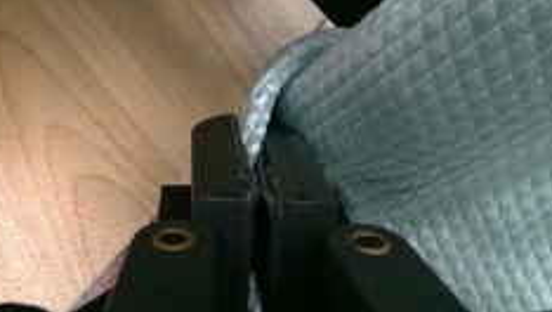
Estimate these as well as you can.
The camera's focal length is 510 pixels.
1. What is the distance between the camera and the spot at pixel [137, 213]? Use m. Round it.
0.12 meters
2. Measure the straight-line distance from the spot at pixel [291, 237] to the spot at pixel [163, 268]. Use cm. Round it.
2 centimeters
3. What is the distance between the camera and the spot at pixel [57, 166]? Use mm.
118 millimeters
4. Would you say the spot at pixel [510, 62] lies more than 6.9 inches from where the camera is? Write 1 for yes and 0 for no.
0
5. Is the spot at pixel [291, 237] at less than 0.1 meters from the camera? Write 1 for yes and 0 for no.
1
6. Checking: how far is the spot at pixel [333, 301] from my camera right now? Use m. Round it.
0.07 meters
